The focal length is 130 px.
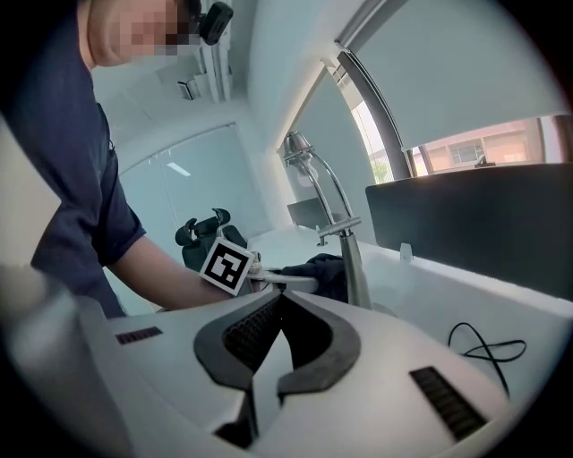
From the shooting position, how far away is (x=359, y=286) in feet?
0.550

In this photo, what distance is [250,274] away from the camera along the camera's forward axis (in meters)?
0.202

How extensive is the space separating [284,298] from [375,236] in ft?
1.643

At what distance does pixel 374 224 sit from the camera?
0.447m

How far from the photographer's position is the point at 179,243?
877 mm

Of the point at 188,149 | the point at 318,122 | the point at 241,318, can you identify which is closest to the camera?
the point at 241,318

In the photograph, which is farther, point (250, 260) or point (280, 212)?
point (280, 212)

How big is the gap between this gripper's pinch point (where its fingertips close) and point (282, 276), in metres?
0.113

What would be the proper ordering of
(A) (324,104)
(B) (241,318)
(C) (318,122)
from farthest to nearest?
(C) (318,122)
(A) (324,104)
(B) (241,318)

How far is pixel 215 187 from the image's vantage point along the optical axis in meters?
1.620

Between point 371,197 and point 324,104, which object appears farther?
point 324,104

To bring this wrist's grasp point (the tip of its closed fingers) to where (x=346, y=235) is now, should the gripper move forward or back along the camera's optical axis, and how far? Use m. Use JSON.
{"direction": "forward", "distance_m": 0.055}

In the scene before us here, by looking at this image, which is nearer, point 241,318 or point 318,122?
point 241,318

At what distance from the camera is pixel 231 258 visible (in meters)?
0.182

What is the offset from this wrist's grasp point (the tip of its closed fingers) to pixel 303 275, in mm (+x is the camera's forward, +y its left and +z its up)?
(121, -37, -34)

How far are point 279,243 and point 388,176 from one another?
0.851 metres

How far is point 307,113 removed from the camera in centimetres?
81.4

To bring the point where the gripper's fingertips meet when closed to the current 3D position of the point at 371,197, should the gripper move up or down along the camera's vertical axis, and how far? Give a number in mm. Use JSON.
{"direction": "up", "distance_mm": 154}

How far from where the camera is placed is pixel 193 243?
2.517ft

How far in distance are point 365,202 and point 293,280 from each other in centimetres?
65.4

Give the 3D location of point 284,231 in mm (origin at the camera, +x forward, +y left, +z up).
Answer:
(1455, 25, -54)

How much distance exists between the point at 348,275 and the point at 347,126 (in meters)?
0.750

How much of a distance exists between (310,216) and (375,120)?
2.457 ft

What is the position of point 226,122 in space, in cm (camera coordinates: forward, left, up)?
(157.0, 85.2, 148.0)

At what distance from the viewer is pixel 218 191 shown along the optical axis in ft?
5.362

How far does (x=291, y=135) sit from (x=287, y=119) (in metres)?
1.145

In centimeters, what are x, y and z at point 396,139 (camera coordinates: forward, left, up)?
(44.9, -49.4, 39.0)
